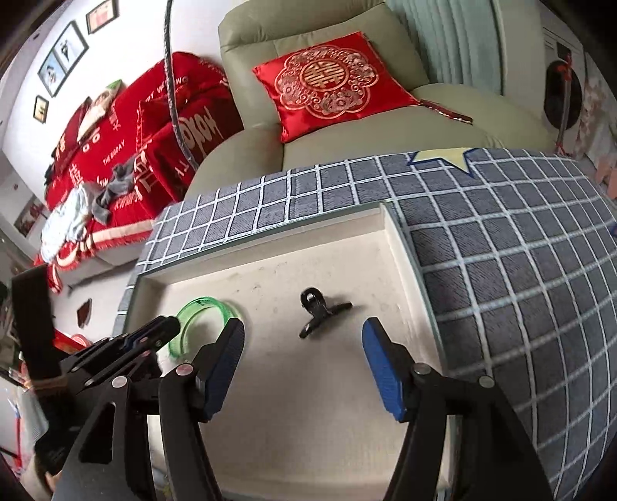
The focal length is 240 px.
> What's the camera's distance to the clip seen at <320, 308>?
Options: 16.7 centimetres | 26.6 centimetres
16.7 centimetres
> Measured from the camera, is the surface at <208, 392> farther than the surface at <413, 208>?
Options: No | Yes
No
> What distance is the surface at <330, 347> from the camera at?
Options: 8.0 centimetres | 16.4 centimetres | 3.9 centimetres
16.4 centimetres
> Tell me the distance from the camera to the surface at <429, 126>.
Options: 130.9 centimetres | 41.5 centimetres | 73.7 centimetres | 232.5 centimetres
41.5 centimetres
